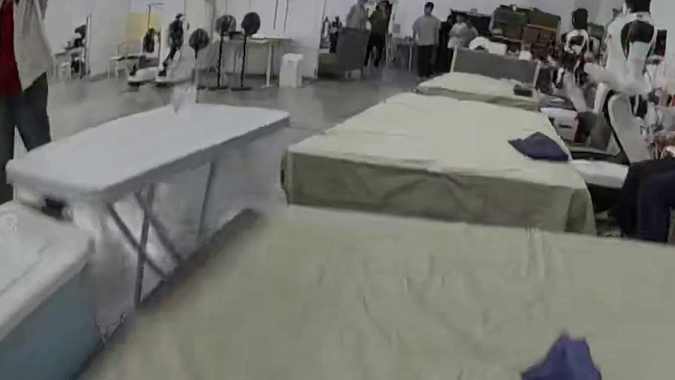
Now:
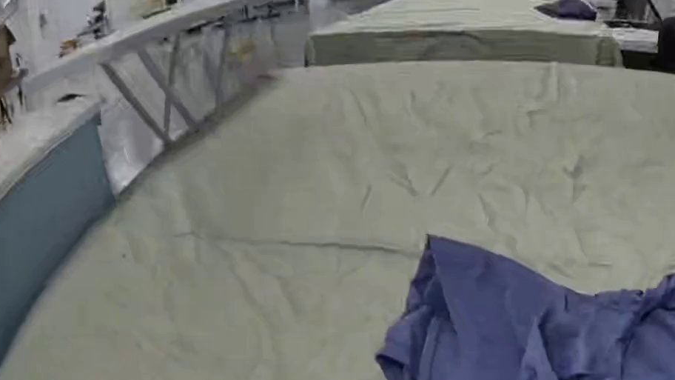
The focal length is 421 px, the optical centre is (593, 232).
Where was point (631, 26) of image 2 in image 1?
[595, 157]
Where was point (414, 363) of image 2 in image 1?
out of view
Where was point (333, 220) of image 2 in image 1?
out of view
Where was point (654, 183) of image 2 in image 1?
out of view
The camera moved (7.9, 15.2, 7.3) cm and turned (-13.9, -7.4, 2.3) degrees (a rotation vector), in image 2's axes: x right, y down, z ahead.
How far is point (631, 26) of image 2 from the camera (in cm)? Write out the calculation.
Match in image 1: (595, 157)
Lens distortion: too large to triangulate
Depth by eye ≈ 233.4 cm
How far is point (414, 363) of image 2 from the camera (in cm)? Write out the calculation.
Match in image 1: out of view, so can't triangulate
Depth by eye ≈ 29.4 cm
